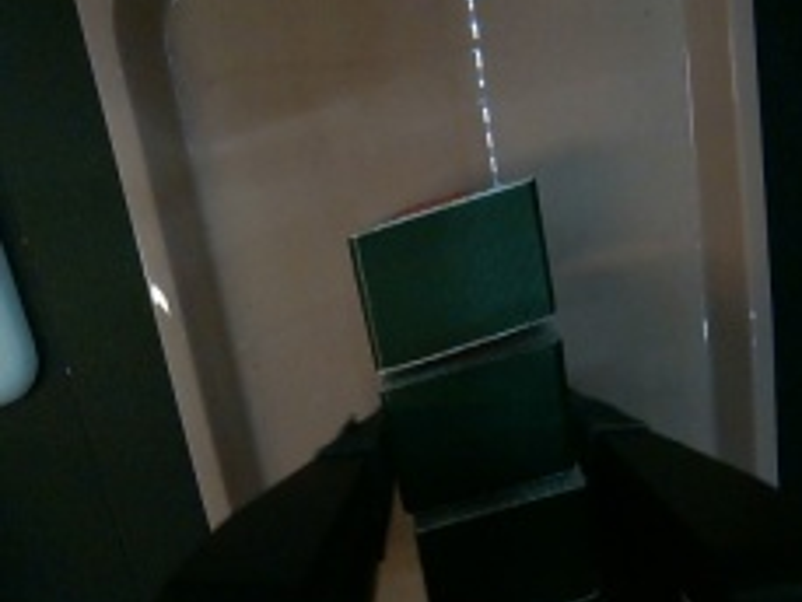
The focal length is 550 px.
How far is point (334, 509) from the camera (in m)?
0.09
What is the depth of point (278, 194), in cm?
14.4
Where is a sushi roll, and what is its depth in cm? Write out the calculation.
Position in the image: (457, 281)
Opposite edges: (364, 304), (544, 247)
Size in pixels = sqrt((544 - 364)^2 + (304 - 247)^2) = 189 px
Real size ≈ 3.7 cm
Distance from the camera = focal length * real size / size in pixels = 550 * 3.7 / 189 = 10.8 cm
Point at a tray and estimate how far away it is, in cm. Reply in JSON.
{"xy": [260, 124], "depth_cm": 14.1}
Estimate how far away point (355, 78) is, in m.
0.14
